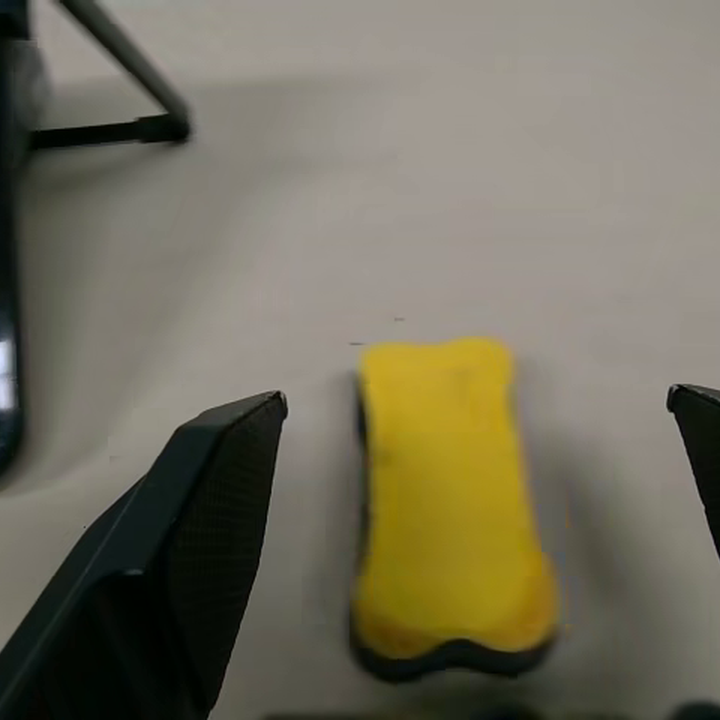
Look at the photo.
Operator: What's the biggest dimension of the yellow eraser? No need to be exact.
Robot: 7 cm.
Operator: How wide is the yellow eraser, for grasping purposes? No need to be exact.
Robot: 3 cm.
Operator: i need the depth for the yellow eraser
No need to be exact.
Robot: 10 cm.
